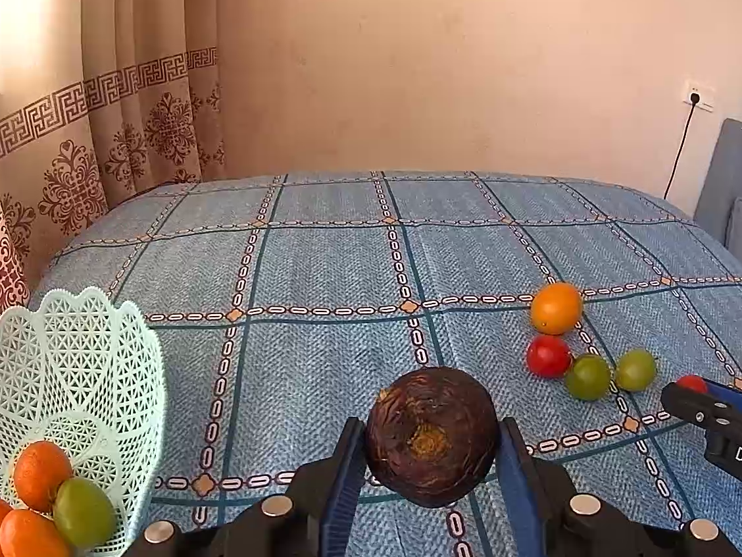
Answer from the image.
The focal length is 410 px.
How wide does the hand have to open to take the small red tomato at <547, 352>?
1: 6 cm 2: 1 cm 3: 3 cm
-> 3
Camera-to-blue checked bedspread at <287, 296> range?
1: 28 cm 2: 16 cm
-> 1
